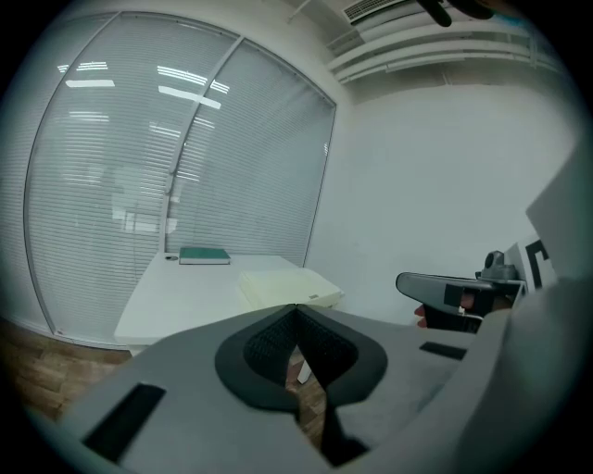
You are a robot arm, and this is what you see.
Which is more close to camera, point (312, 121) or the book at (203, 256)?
The book at (203, 256)
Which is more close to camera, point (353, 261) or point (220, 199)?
Point (220, 199)
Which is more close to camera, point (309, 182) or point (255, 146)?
Point (255, 146)
